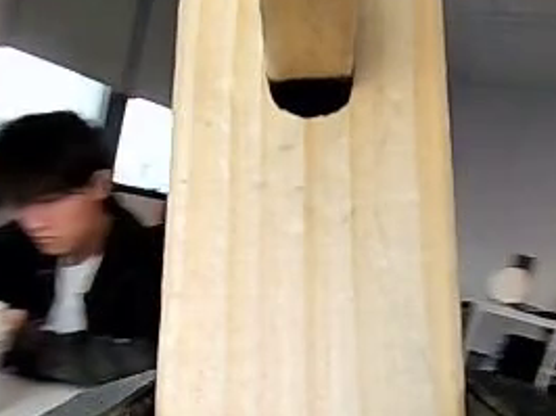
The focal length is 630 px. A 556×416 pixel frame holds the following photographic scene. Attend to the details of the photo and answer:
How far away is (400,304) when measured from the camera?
7.8 cm

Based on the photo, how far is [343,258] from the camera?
0.08 m

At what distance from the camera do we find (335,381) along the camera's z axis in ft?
0.25

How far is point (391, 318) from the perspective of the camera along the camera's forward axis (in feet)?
0.26

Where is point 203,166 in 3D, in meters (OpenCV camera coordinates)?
(-0.010, -0.005, 0.088)

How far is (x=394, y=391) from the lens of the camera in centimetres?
7.4

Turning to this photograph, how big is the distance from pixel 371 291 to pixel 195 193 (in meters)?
0.03

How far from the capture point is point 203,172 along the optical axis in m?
0.09

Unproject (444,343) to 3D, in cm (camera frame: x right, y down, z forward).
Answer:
(2.1, 1.7, 7.7)

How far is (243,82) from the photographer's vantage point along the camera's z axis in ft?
0.30

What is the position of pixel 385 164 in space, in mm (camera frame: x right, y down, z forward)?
(14, -5, 86)

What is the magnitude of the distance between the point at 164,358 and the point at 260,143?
0.03 m

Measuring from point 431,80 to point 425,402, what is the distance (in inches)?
1.72

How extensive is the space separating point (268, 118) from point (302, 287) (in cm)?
2.4

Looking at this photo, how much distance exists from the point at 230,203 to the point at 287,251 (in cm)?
1.0

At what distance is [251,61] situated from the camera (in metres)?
0.09

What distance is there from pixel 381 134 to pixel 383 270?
0.02 meters

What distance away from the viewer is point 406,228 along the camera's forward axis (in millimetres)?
82
